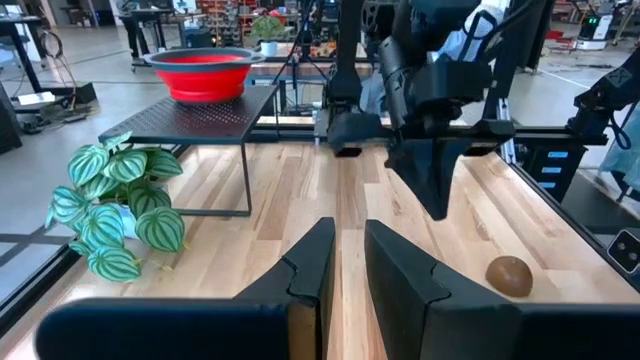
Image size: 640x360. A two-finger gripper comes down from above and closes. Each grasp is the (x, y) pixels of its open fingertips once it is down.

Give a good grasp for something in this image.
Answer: [[482, 264], [537, 295]]

